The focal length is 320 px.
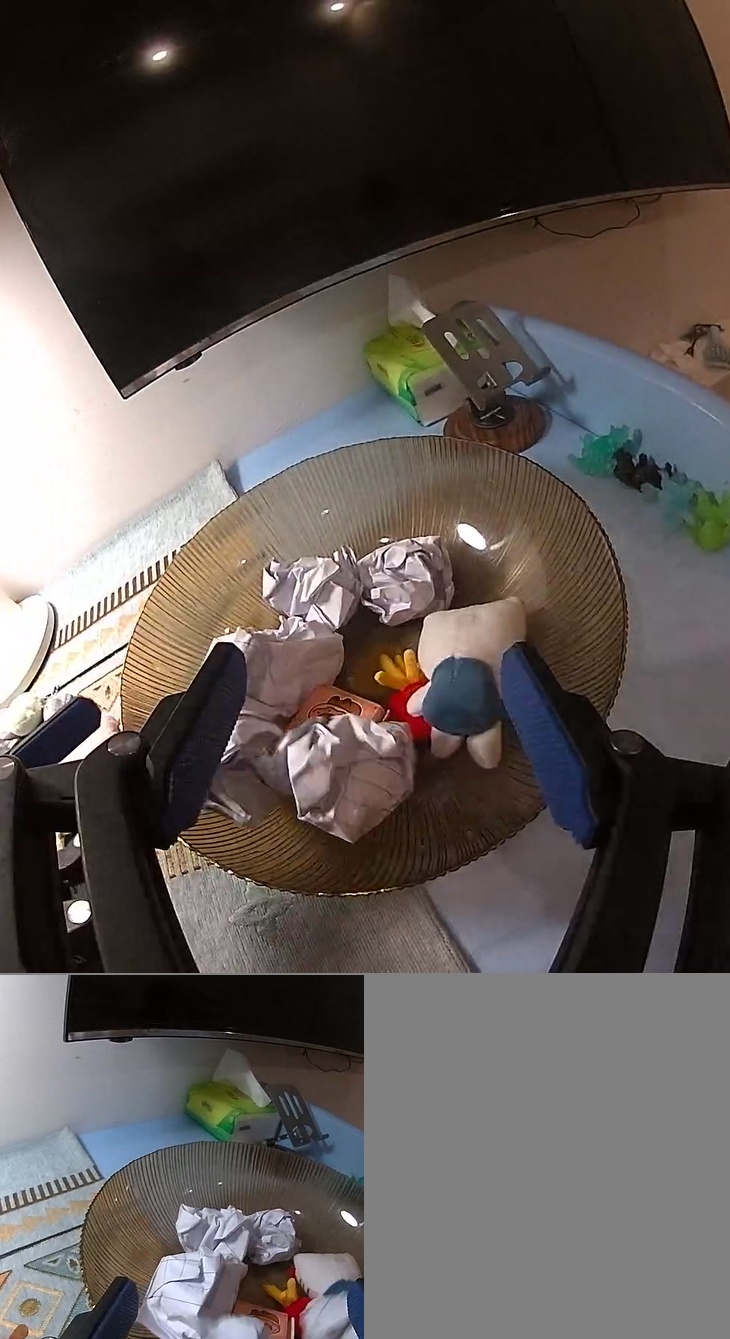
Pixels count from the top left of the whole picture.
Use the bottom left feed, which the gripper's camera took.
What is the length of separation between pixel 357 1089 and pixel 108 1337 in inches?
36.13

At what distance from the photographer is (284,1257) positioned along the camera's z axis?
9.90 inches

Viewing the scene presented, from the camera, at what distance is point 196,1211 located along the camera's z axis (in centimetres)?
24.3

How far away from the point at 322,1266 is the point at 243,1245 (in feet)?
0.22

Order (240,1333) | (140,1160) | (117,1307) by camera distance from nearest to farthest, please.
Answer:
(117,1307) → (240,1333) → (140,1160)

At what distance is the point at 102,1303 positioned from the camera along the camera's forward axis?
92mm

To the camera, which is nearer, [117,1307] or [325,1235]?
[117,1307]

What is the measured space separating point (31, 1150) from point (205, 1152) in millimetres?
241

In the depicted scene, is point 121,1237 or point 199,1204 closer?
point 121,1237

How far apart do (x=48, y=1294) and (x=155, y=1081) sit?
0.34 m

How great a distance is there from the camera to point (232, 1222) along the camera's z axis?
235mm

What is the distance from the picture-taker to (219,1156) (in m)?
0.30

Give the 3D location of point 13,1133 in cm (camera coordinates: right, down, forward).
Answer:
(-22.2, -3.6, 37.6)

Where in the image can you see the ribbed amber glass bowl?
(151,1203)

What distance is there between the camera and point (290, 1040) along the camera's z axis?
0.43 meters

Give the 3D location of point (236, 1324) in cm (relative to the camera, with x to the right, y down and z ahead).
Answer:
(2.3, 7.8, 13.2)

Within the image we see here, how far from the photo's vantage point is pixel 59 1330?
7.50 inches

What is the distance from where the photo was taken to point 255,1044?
1.722 feet

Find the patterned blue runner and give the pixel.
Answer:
(1, 1223)
